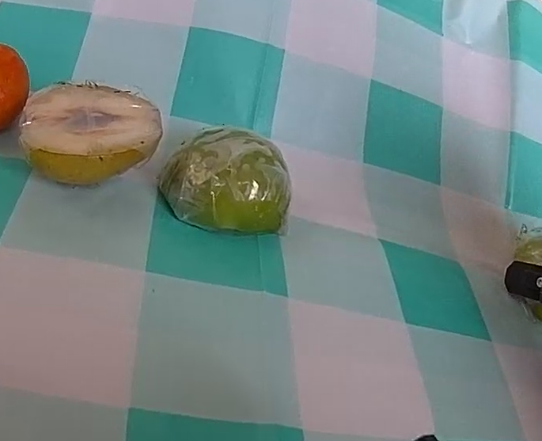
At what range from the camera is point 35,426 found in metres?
0.12

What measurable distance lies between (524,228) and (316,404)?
8.47 inches

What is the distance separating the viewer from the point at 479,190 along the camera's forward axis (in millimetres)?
309

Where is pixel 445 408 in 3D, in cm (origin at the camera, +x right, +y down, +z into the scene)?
(7.3, 7.2, 17.8)

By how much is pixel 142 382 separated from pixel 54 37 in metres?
0.20

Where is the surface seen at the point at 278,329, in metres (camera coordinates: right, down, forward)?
(0.003, 0.040, 0.177)

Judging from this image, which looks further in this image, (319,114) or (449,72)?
(449,72)

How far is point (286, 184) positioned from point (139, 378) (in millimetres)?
109

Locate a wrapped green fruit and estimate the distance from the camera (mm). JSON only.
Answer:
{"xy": [224, 181], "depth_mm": 197}

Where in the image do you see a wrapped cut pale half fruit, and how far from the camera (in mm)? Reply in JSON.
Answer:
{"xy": [89, 143], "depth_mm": 179}

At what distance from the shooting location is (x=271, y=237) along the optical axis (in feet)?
0.71

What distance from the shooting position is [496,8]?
0.33 meters

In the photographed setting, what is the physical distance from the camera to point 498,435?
0.579 feet

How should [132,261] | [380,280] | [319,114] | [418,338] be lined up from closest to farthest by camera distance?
1. [132,261]
2. [418,338]
3. [380,280]
4. [319,114]

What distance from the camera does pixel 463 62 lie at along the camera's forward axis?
320 mm

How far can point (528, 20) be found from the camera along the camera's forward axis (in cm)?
32.6

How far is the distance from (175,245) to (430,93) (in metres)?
0.21

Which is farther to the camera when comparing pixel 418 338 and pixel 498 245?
pixel 498 245

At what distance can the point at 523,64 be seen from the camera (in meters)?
0.32
